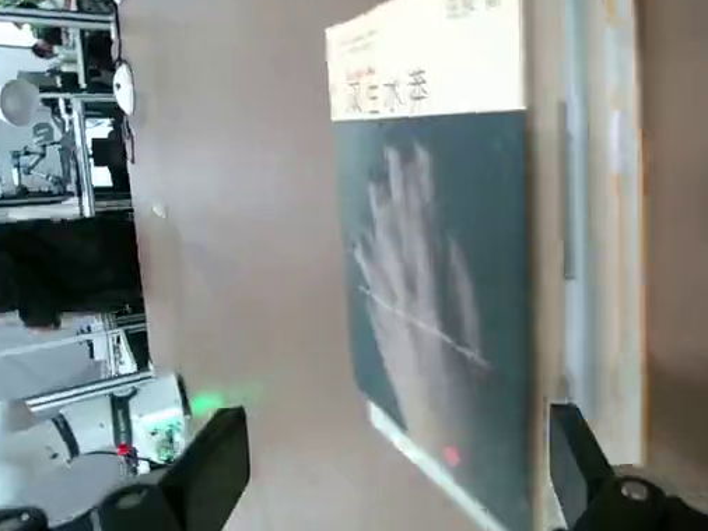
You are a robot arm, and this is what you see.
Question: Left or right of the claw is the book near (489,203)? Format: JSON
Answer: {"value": "right"}

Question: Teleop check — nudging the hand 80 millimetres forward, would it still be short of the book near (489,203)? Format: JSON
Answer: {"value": false}

